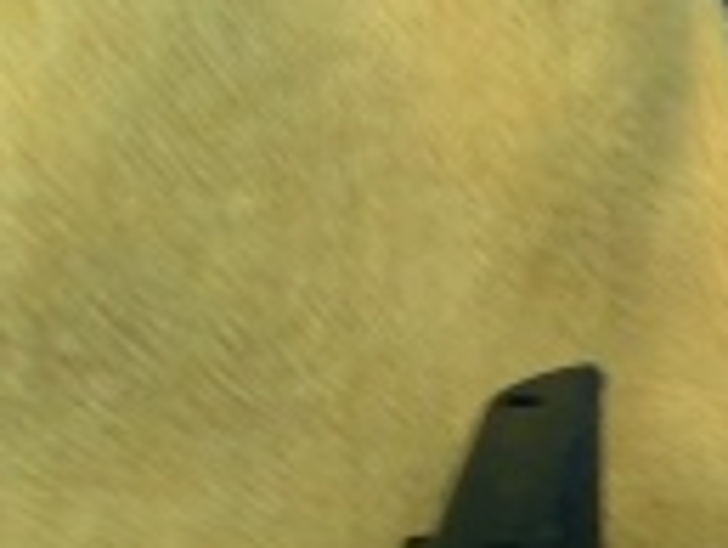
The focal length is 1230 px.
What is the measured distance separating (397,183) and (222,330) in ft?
0.069

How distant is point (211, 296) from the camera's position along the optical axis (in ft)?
0.375

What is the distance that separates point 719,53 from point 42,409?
0.236 ft

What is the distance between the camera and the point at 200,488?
0.105 meters

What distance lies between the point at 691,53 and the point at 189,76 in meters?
0.049

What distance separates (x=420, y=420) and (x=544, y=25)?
4.5 cm

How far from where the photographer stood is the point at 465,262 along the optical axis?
0.367 ft

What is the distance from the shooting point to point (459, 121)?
0.120m

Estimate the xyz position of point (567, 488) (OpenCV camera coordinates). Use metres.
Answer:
(0.013, 0.014, 0.080)

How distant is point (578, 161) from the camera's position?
0.376 ft

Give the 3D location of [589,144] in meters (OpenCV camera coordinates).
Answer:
(0.021, -0.012, 0.115)

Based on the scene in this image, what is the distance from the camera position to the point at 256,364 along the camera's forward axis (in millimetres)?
110

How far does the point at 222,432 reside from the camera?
0.107 meters

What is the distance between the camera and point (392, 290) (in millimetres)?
112

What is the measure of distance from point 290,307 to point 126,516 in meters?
0.022

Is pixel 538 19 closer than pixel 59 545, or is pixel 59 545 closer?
pixel 59 545

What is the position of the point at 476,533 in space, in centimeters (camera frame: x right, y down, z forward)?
(0.7, 1.6, 7.4)

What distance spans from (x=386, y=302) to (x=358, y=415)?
0.037ft

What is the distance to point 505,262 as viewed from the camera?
0.111 m
